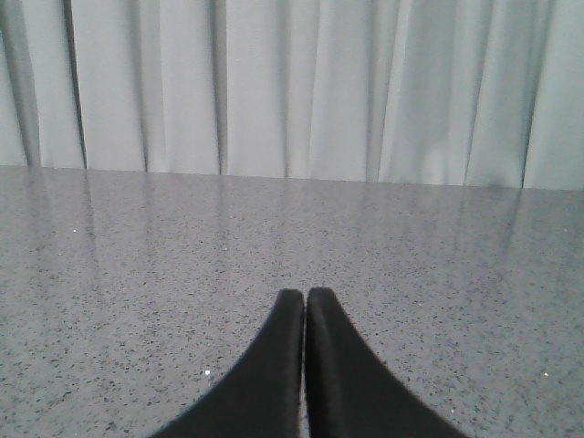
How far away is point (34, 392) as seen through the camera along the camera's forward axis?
275mm

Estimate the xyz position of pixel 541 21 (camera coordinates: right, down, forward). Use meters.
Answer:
(0.398, -0.273, 0.692)

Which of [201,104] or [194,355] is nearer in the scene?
[194,355]

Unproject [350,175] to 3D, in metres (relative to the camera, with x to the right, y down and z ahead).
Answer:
(0.120, -0.041, 0.772)

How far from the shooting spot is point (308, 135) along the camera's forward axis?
0.762 m

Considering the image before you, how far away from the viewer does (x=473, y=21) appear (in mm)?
693

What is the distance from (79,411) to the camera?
0.262m

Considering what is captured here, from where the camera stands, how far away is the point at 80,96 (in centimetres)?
76.7

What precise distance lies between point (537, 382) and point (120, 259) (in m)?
0.371

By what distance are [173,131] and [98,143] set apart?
0.141m

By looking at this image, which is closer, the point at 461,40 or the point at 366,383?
the point at 366,383

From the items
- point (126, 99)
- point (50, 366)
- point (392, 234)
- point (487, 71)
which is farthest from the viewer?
point (126, 99)

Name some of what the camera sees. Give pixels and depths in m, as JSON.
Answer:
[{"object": "pale pleated curtain", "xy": [275, 82], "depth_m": 0.740}]

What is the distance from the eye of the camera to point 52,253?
0.469 meters

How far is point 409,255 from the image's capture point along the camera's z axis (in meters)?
0.483

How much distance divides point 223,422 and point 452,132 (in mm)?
765

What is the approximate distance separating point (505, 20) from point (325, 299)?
0.713 m

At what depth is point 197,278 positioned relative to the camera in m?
0.422
